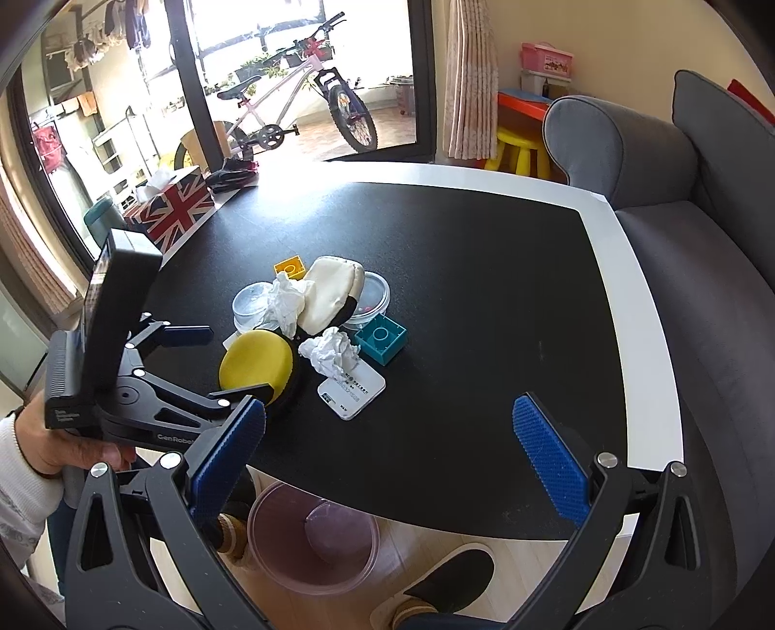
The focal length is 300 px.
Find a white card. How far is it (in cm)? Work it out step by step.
Position in the image: (348, 397)
Endpoints: (330, 406), (372, 368)
Span in the image = sqrt((372 - 330)**2 + (406 - 368)**2) = 57 px
Actual span ~ 4.6 cm
Depth = focal length * actual span / span in the image = 300 * 4.6 / 57 = 24.2 cm
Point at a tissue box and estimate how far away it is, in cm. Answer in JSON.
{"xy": [176, 213], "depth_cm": 42.1}
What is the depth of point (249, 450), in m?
0.091
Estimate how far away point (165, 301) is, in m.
0.337
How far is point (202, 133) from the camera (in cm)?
97.2
